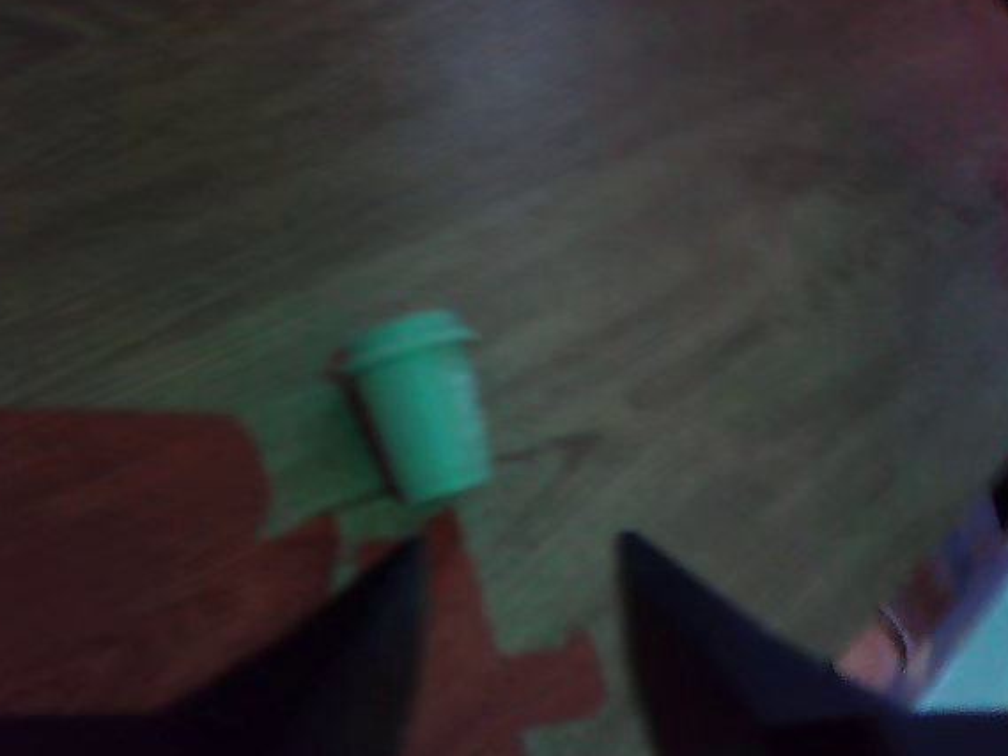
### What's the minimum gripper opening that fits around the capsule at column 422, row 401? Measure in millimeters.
About 30 millimeters across.

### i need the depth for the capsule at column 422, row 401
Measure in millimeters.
I'd say 191 millimeters.

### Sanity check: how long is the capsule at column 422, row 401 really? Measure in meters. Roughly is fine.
close to 0.04 meters

